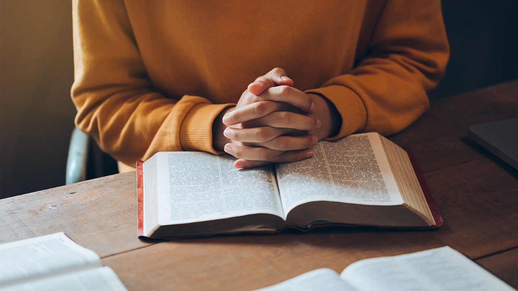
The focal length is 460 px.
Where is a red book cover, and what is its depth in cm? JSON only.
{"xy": [140, 199], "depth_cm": 49.7}
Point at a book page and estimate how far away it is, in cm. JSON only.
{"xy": [212, 188], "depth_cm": 47.9}
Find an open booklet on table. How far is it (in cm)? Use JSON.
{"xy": [284, 190], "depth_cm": 46.9}
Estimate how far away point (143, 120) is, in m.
0.604
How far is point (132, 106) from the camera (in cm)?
63.1
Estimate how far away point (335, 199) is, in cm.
44.0
